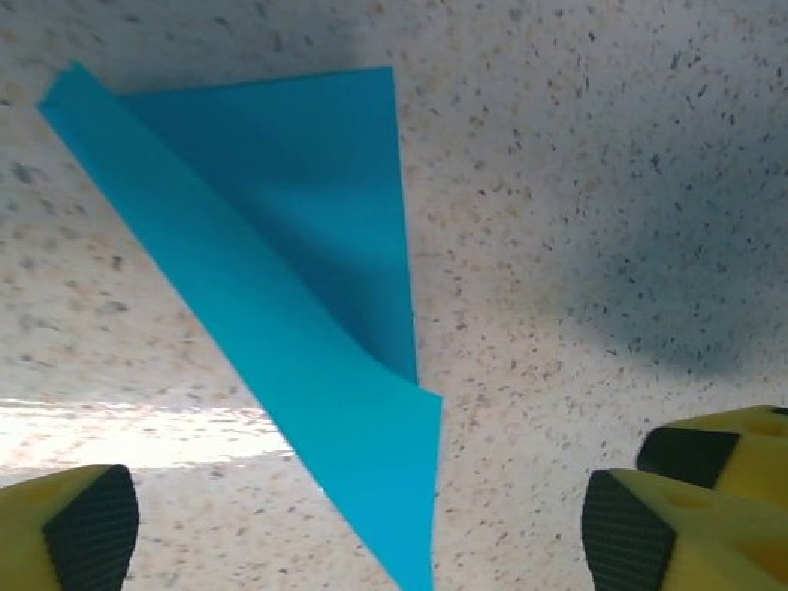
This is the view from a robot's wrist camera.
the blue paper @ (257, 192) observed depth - 155 mm
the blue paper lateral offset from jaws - left: 27 mm
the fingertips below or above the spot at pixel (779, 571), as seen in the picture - above
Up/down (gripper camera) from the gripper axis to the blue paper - up
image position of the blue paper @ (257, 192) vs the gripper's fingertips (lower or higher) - higher
